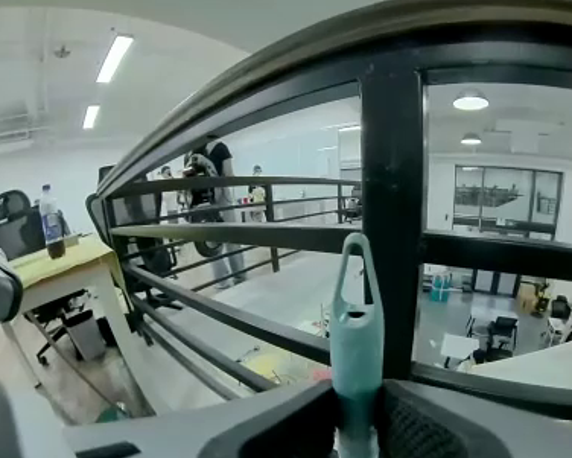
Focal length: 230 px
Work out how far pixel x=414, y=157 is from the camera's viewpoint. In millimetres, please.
Approximately 179mm

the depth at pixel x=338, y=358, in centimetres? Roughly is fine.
Approximately 8cm

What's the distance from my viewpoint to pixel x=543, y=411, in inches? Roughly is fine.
Approximately 4in

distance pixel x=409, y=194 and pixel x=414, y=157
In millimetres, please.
Approximately 33mm

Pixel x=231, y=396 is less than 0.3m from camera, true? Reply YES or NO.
NO

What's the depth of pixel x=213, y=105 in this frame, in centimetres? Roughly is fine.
Approximately 34cm

